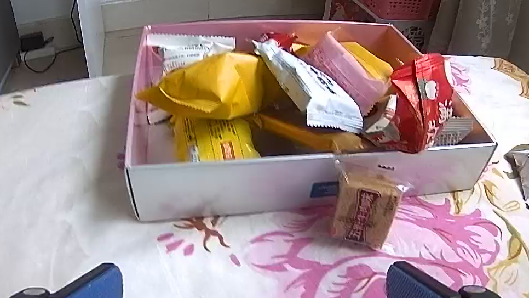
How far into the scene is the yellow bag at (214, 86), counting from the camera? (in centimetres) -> Roughly 23.2 centimetres.
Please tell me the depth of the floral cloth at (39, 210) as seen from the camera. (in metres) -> 0.245 metres from the camera.
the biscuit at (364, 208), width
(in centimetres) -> Maybe 3.6 centimetres.
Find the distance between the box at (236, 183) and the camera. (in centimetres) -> The camera is 23.3 centimetres from the box at (236, 183).
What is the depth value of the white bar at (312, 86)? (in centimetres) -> Around 24.5 centimetres.
